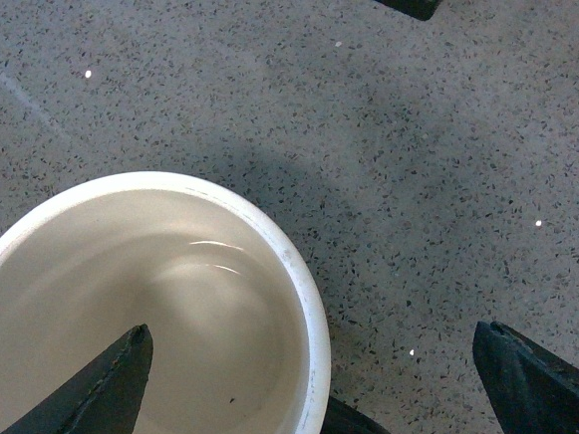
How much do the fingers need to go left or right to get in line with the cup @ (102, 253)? That's 0.063 m to the left.
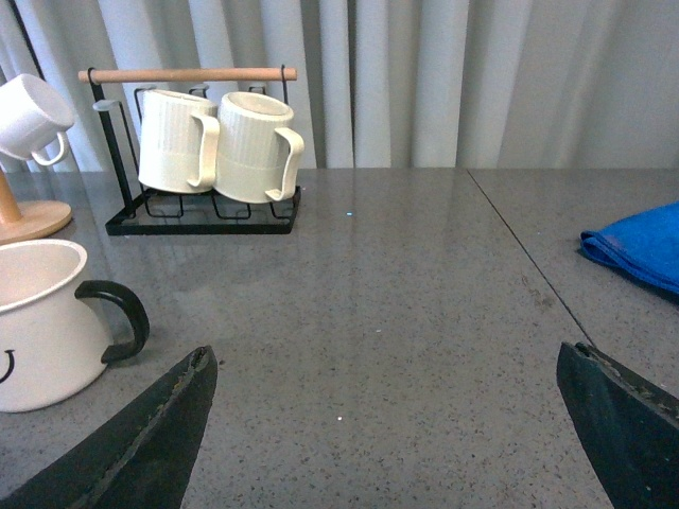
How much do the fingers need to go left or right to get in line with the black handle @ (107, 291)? That's 0.162 m to the left.
